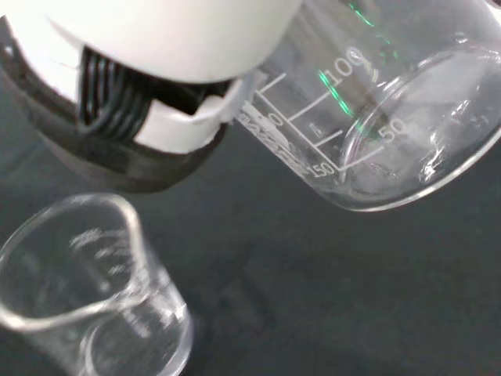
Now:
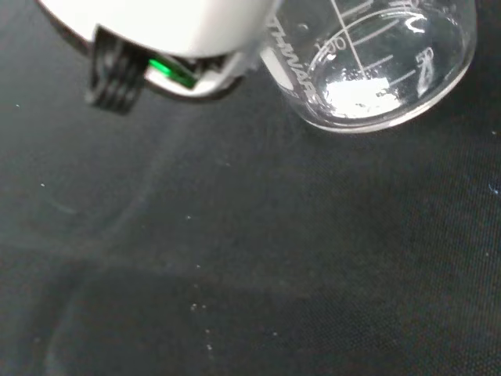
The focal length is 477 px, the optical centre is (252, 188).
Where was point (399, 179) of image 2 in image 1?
[439, 216]
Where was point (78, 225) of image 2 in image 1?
[238, 211]
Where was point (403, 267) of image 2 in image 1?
[444, 253]
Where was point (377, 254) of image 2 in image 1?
[432, 247]
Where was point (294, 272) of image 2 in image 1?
[390, 250]
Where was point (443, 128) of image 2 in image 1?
[459, 197]
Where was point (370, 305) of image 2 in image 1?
[430, 267]
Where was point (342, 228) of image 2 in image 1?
[413, 234]
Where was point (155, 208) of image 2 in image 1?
[295, 210]
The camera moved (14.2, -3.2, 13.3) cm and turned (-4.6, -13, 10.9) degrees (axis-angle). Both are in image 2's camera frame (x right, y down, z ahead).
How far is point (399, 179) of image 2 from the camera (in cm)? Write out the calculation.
In image 1: (439, 216)
Lens distortion: small
With the camera's turn undone = (439, 216) rotated by (4.6, 13, -10.9) degrees = (577, 127)
Shift in x = 577 - 399 = 178 px
Pixels from centre = 577 - 252 = 325 px
Depth = (focal length * move right - pixels from centre * move ahead) / shift = (477 * 14.2 - 325 * 13.3) / 178 = (6773.4 - 4322.5) / 178 = 2450.9 / 178 = 13.8 cm
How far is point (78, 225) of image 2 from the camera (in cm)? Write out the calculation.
In image 1: (238, 211)
Lens distortion: small
With the camera's turn undone = (238, 211) rotated by (4.6, 13, -10.9) degrees = (348, 165)
Shift in x = 348 - 78 = 270 px
Pixels from centre = 348 - 252 = 96 px
Depth = (focal length * move right - pixels from centre * move ahead) / shift = (477 * 14.2 - 96 * 13.3) / 270 = (6773.4 - 1276.8) / 270 = 5496.6 / 270 = 20.4 cm
